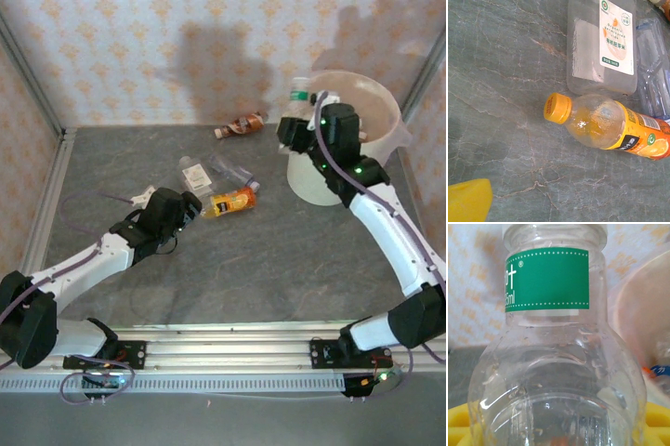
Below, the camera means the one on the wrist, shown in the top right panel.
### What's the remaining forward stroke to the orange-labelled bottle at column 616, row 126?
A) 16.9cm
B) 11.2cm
B

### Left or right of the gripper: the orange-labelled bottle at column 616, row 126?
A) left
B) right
B

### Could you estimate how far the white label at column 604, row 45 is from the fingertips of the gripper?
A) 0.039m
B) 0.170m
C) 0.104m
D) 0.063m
B

